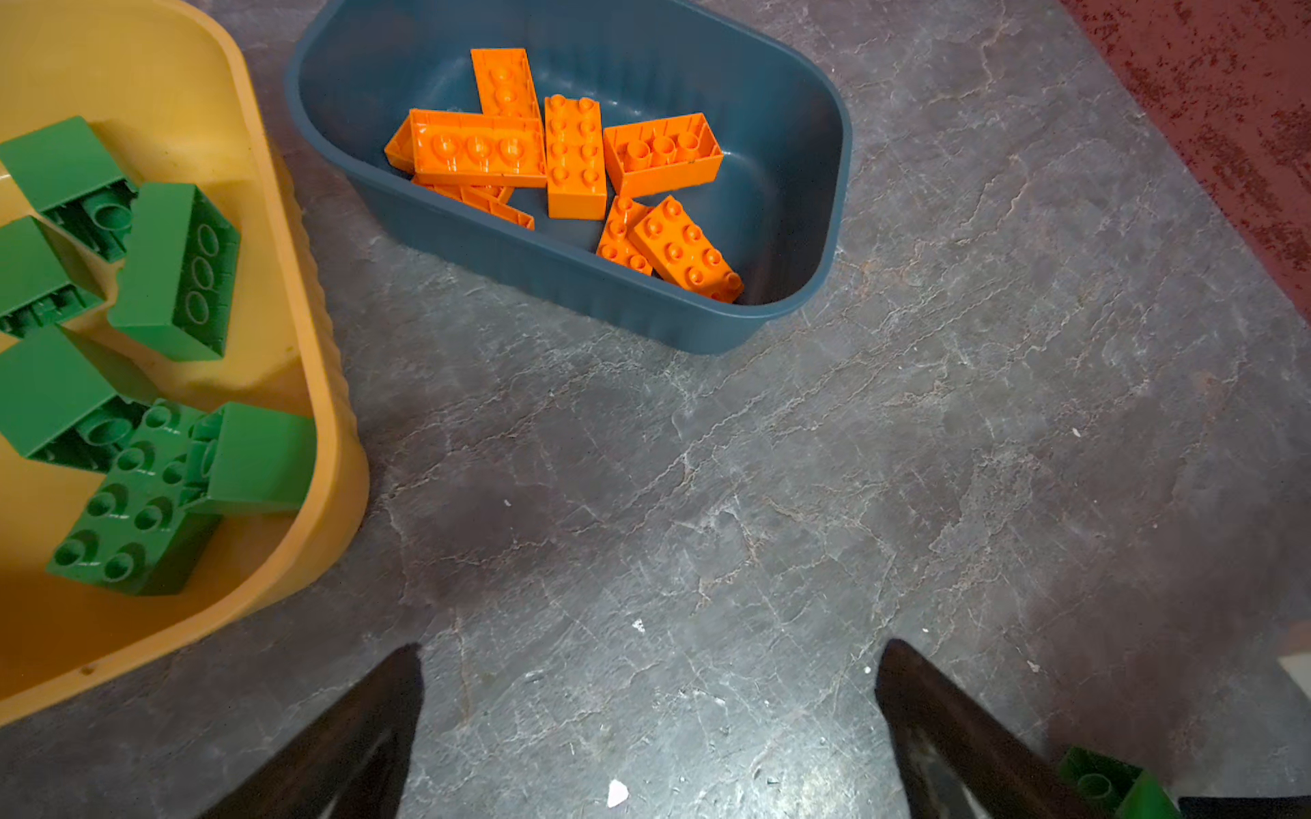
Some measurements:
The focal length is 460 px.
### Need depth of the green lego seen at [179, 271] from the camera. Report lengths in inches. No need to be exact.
7 inches

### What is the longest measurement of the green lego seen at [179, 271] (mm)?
68 millimeters

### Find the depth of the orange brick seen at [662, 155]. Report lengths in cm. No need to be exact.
26 centimeters

